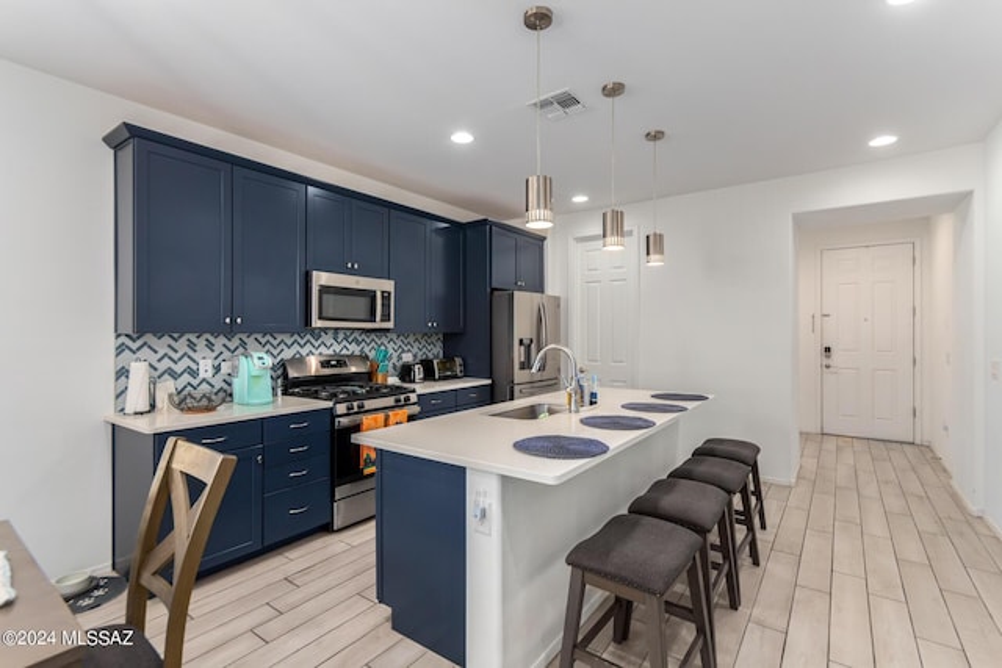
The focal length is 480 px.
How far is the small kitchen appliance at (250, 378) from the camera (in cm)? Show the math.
Edges: (252, 351), (252, 406)
Actual size ≈ 34.8 cm
Apparent size = 406 - 351 = 55 px
Depth = focal length * actual size / apparent size = 480 * 34.8 / 55 = 303.7 cm
